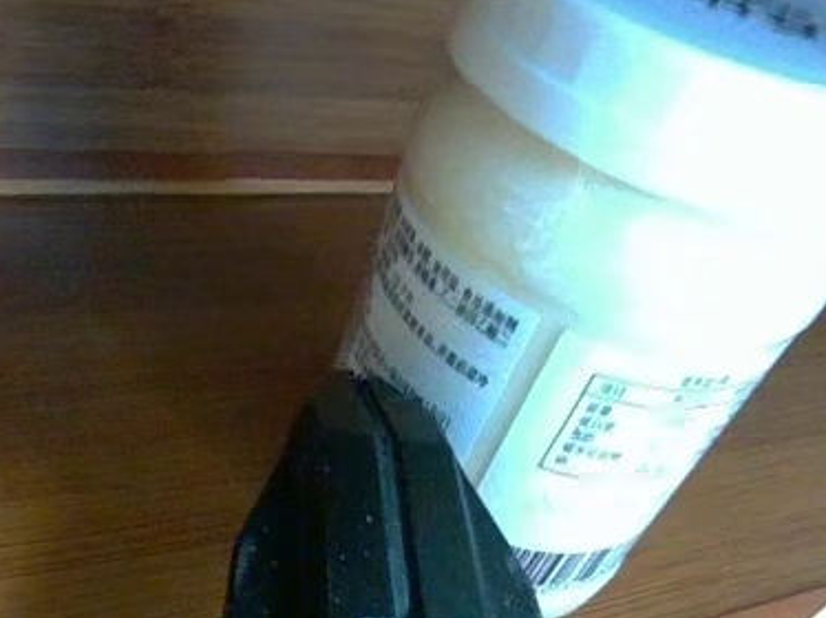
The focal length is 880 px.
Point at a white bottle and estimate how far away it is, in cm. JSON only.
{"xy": [672, 126], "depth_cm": 8.6}
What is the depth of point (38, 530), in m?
0.154
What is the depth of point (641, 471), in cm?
12.0
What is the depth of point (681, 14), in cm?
8.5
